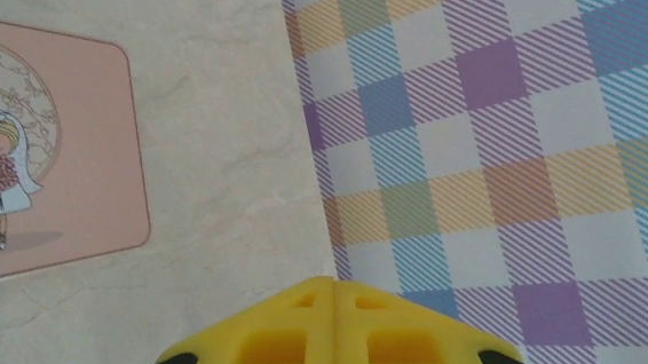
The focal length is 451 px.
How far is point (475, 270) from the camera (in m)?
0.68
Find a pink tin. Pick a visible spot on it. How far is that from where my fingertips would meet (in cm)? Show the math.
Where the fingertips would meet: pixel (336, 303), depth: about 9.3 cm
Pink tin: pixel (88, 144), depth: about 34.6 cm
Forward = object depth - fingertip depth = 34.6 - 9.3 = 25.3 cm
Right of the fingertips: about -18.9 cm
Down from the fingertips: about -2.6 cm
Total distance = sqrt(forward^2 + right^2 + down^2) = sqrt(25.3^2 + (-18.9)^2 + (-2.6)^2) = 31.7 cm
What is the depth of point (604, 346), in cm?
59.5
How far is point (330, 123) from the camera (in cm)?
81.1
